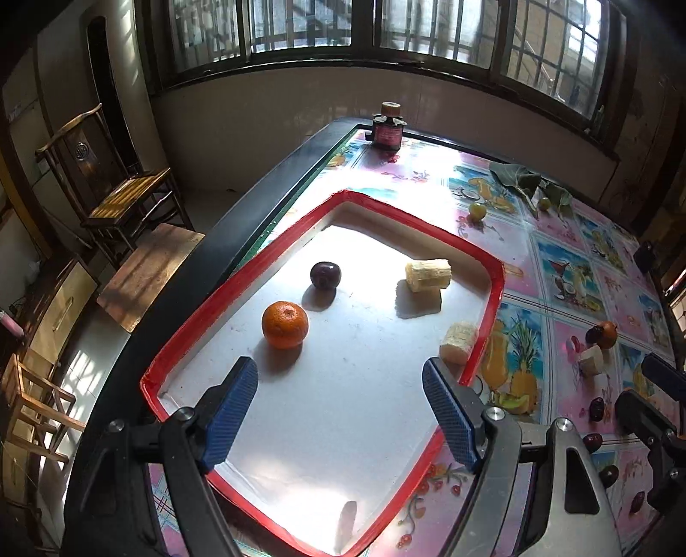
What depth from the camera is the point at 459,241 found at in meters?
0.244

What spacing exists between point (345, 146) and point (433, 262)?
0.325m

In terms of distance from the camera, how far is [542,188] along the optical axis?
1.224 ft

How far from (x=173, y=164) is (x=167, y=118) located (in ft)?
1.170

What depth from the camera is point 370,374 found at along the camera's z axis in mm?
192

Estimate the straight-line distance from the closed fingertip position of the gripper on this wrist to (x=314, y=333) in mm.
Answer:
84

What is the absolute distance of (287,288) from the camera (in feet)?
0.782

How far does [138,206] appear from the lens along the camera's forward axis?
84.4 cm

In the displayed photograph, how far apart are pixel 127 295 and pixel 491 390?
804mm

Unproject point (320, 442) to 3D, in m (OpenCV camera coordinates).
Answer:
(-0.014, 0.106, 0.162)

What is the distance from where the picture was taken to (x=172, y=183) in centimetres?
103.6

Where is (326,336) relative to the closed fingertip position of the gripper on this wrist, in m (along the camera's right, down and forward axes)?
(-0.011, 0.003, 0.080)

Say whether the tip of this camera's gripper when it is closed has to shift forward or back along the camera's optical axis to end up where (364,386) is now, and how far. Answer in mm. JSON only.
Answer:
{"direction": "forward", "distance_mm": 56}

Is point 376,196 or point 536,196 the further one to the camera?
point 536,196

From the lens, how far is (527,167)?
0.429m

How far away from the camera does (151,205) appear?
0.974m

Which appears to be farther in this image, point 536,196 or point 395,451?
point 536,196

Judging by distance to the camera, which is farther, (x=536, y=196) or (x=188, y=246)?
(x=188, y=246)

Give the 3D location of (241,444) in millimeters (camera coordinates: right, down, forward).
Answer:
(-71, 111, 157)

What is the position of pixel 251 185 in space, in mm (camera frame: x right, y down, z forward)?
(-549, -647, 1489)

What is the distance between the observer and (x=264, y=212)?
0.989 ft

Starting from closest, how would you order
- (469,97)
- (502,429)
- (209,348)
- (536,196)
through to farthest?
(502,429) < (209,348) < (536,196) < (469,97)

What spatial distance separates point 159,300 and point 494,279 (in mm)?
342

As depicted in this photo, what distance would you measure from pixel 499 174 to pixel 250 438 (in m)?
0.528

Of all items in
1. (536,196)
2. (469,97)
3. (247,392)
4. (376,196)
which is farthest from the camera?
(469,97)

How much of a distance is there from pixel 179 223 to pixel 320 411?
154.6 centimetres

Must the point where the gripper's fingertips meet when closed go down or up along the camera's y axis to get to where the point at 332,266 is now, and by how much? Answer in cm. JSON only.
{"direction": "up", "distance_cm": 5.4}
